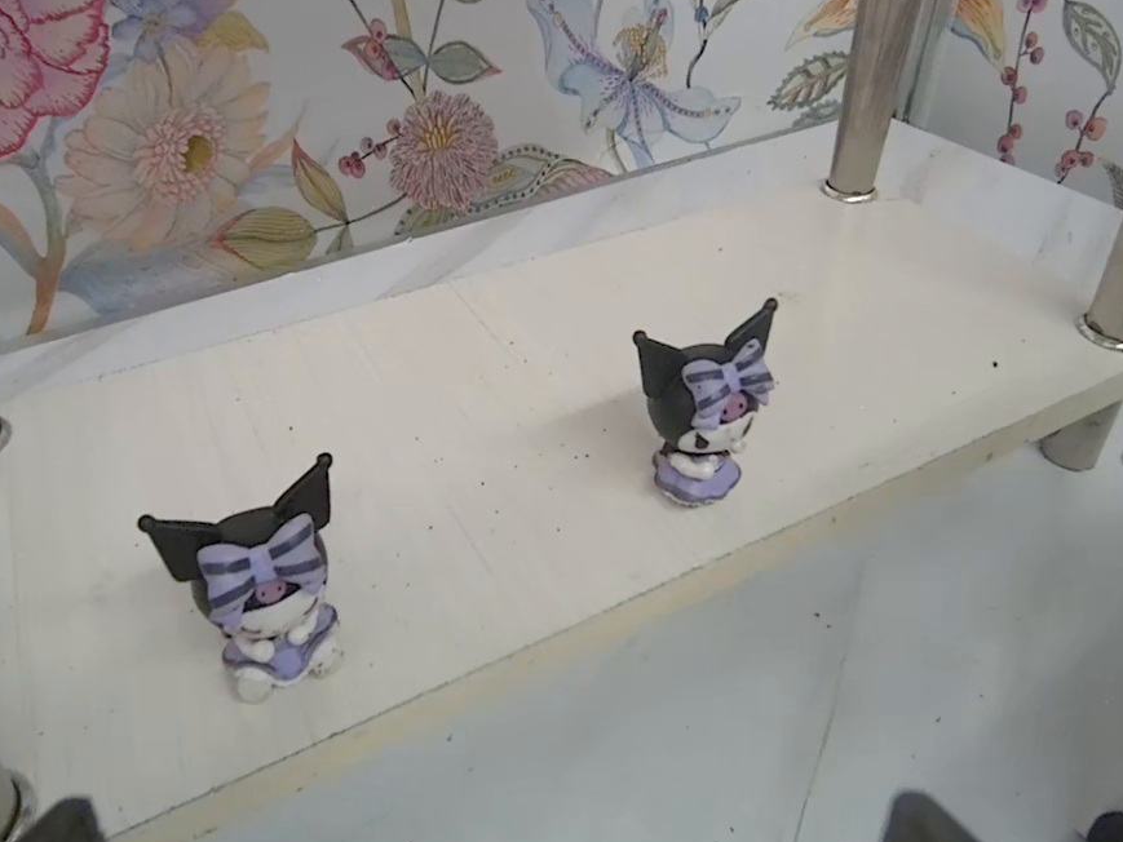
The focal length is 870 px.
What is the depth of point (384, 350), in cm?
38.5
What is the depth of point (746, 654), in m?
0.337
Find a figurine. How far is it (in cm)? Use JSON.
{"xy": [252, 564], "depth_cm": 22.3}
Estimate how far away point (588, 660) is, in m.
0.335
